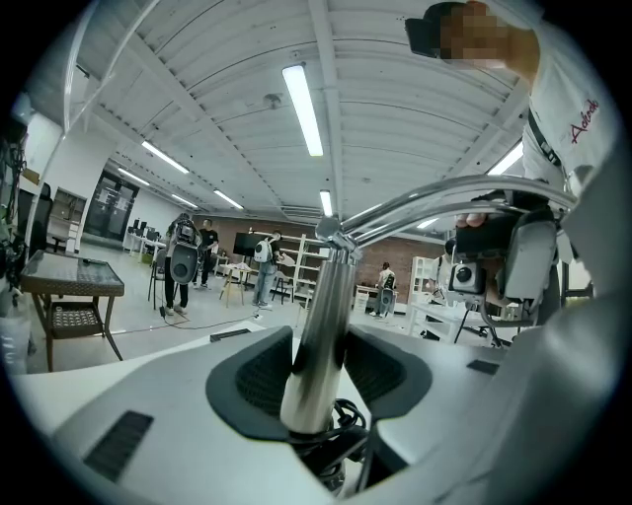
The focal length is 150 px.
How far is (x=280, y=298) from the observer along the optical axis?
3.817 meters

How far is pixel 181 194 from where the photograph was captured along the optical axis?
4052mm

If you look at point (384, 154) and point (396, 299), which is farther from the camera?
point (396, 299)

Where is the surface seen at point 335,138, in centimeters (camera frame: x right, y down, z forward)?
(29.3, -147.8, 169.8)

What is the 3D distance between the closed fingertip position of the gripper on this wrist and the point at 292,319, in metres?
2.664

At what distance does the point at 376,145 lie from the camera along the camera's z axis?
182.4 centimetres

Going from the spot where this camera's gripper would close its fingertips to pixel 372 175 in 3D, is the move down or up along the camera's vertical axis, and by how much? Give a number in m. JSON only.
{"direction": "up", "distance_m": 1.462}

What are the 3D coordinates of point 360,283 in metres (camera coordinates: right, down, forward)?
(1.502, 1.067, 4.509)

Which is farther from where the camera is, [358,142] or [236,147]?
[236,147]

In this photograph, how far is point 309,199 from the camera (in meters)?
4.102

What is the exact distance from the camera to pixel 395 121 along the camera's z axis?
135.5cm

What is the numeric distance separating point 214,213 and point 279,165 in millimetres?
3813

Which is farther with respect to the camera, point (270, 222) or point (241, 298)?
point (270, 222)

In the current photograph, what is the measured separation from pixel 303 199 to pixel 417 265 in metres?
4.057

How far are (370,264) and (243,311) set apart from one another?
3838 mm

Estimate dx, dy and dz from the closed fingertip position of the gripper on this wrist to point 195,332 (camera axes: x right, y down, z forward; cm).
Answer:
(-131.7, 87.2, 116.0)

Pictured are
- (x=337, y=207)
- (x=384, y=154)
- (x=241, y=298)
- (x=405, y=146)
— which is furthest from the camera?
(x=337, y=207)

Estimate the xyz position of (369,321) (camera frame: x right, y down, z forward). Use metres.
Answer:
(1.352, 1.708, 3.239)

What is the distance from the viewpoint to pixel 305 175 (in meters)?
2.967

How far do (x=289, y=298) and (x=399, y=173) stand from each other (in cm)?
394.4

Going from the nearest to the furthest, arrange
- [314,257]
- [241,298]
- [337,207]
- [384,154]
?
[384,154] → [241,298] → [337,207] → [314,257]

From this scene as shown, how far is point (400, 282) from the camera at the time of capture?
4.345 meters

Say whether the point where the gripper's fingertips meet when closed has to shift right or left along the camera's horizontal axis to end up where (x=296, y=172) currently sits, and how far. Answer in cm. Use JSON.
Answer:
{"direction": "left", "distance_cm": 35.2}

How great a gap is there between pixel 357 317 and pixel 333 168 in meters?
3.343

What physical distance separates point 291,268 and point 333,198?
233.0cm

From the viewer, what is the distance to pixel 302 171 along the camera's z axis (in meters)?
2.838

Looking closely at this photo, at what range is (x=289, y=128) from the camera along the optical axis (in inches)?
71.48
